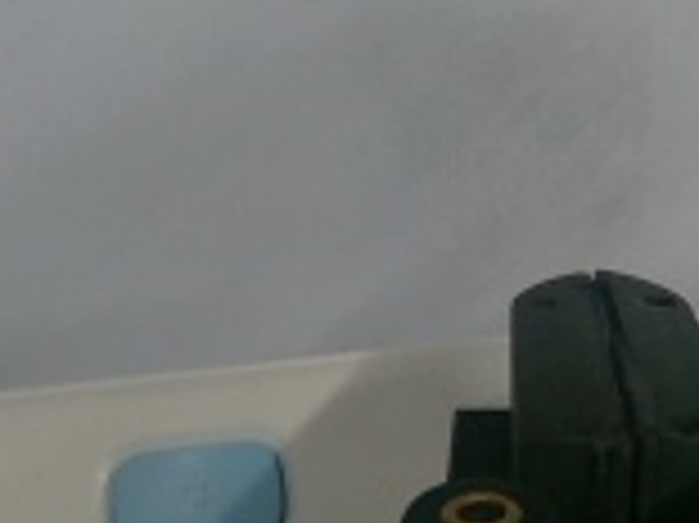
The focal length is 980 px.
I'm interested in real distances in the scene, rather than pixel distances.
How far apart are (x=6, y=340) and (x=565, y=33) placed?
0.107m

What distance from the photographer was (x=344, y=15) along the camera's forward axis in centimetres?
17.9

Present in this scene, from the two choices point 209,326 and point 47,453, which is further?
point 209,326

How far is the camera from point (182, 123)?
169mm

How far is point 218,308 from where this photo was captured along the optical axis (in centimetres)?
15.5

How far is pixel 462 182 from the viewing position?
165 millimetres

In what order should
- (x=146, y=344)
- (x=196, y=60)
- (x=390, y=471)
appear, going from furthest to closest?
(x=196, y=60)
(x=146, y=344)
(x=390, y=471)

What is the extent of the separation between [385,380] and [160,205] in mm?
61

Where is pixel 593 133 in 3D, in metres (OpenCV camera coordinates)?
(0.043, -0.023, 0.169)

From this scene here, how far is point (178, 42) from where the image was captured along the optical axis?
0.176 metres

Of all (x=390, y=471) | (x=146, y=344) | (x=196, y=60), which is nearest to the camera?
(x=390, y=471)

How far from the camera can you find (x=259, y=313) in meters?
0.155

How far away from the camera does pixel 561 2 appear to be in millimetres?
181

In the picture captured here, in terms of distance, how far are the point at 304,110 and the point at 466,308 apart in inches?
1.77

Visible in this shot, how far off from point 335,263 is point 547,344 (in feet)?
0.235

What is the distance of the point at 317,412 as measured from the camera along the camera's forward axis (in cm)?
11.6

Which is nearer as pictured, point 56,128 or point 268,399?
point 268,399

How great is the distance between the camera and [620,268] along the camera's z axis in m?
0.158

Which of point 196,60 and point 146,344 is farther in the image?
point 196,60

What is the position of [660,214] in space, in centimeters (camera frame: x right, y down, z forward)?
(5.3, -0.8, 16.2)

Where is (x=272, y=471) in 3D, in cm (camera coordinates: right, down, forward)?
(-0.8, 2.4, 11.2)

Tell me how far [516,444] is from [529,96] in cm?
10.6
